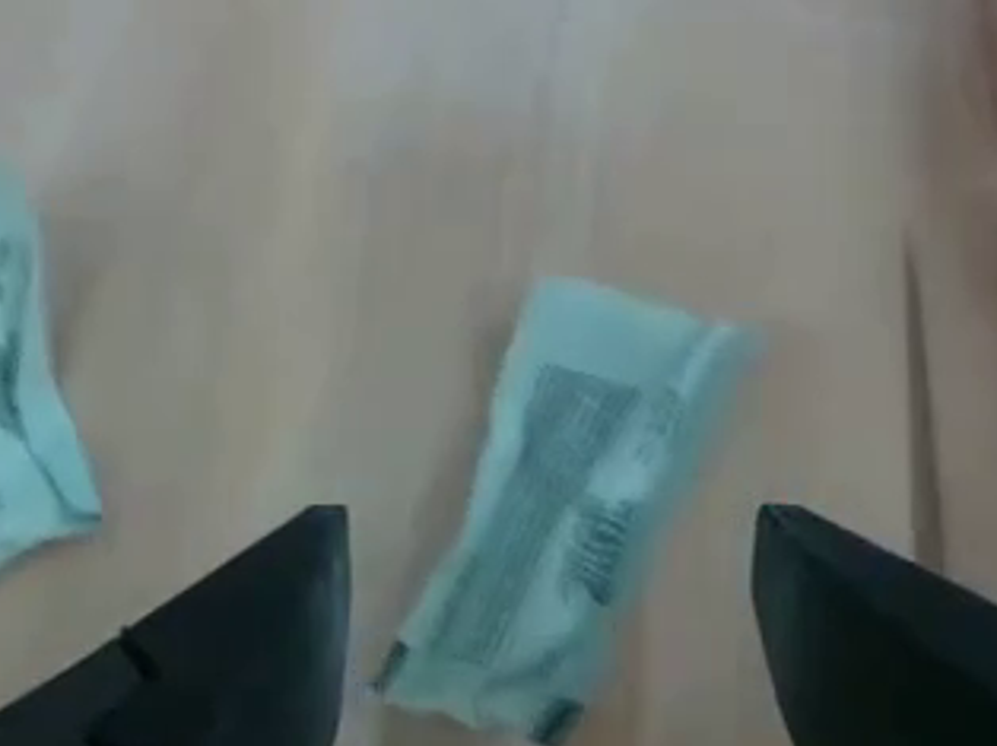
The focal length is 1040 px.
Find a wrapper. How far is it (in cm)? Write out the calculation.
Location: (566, 506)
Edge pixels: (480, 728), (648, 300)
Span in pixels = sqrt((648 - 480)^2 + (728 - 300)^2) = 460 px
Actual span: about 5.9 cm
Depth = focal length * actual span / span in pixels = 1040 * 5.9 / 460 = 13.3 cm
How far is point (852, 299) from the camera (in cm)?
14.4
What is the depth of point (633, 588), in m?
0.13
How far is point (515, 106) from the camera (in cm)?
16.3
